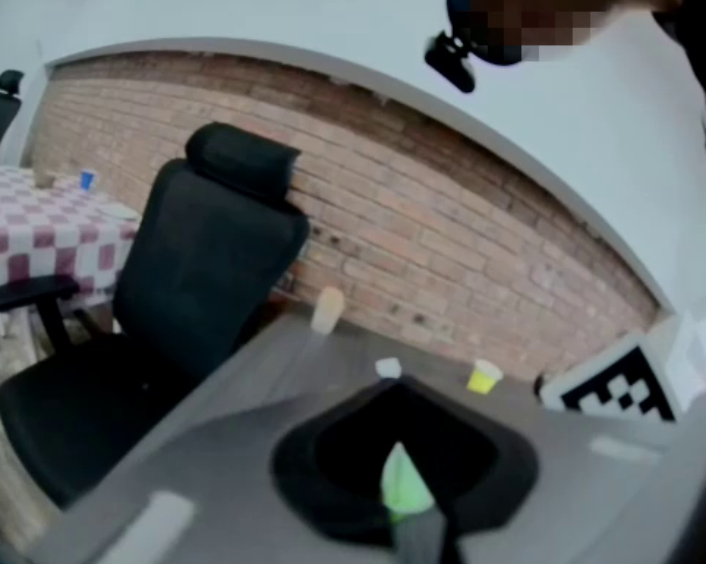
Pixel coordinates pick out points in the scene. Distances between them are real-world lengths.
the point at (238,100) to the point at (407,333) straight line: 92.6 cm.
camera-to-black office chair seen at (202,287) distance: 50.1 cm.
viewer distance to the point at (217,327): 51.1 cm.
